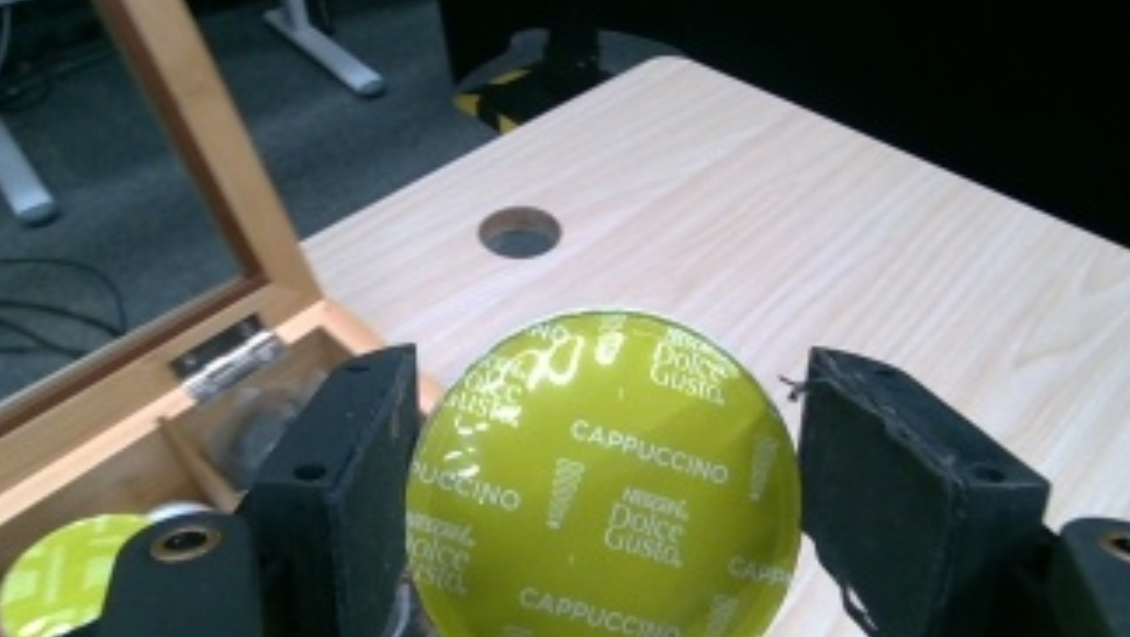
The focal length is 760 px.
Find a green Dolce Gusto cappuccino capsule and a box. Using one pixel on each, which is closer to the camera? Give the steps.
Green Dolce Gusto cappuccino capsule: at (603, 495), depth ≈ 8.5 cm
Box: at (89, 446), depth ≈ 26.4 cm
Comparison: 8.5 < 26.4
Closer to the camera: green Dolce Gusto cappuccino capsule
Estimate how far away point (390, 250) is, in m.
0.451
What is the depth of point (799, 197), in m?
0.487
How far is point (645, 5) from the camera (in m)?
1.640
